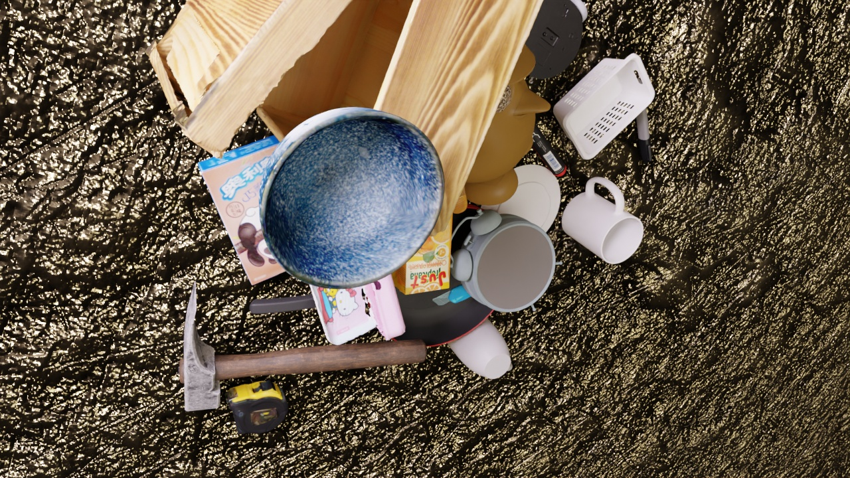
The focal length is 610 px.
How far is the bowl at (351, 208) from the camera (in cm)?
38.0
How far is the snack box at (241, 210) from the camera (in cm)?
67.7
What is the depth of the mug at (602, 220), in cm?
86.9
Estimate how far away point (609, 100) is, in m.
0.777
